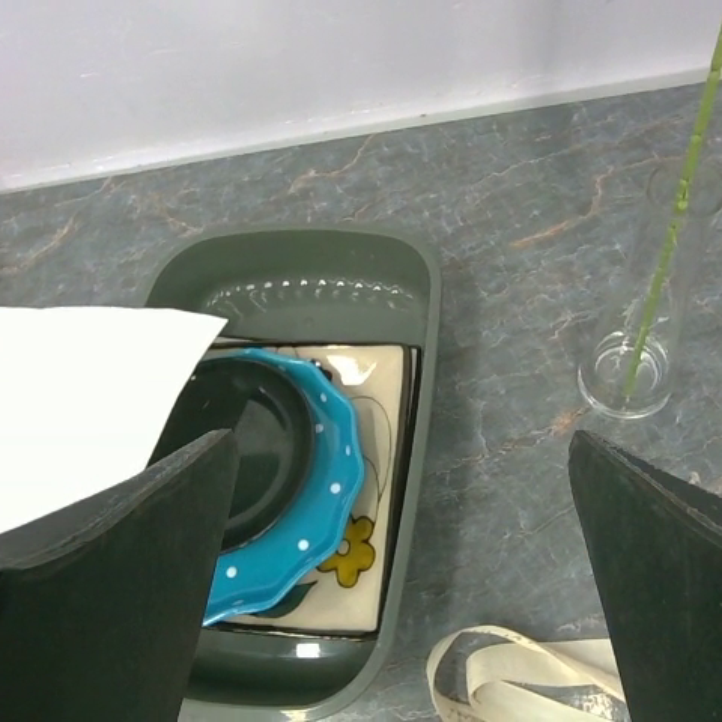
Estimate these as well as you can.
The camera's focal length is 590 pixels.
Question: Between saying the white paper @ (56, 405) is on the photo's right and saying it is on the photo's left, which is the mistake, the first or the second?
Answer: the first

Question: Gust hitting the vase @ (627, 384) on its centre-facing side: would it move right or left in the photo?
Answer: right

